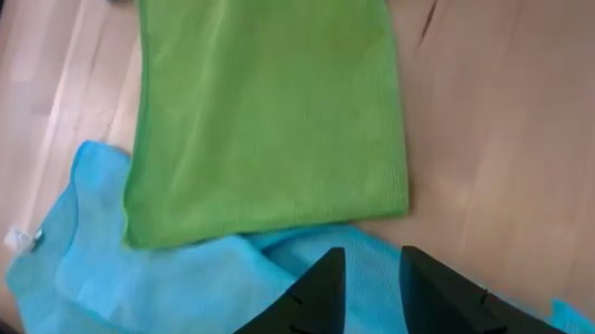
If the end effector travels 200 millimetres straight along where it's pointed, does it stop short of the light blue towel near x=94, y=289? no
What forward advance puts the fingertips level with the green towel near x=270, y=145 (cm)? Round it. 12 centimetres
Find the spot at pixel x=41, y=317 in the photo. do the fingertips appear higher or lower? higher
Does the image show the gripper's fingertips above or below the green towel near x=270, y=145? below
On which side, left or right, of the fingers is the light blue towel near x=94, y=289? left
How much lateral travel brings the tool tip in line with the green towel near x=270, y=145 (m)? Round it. left: 0.05 metres
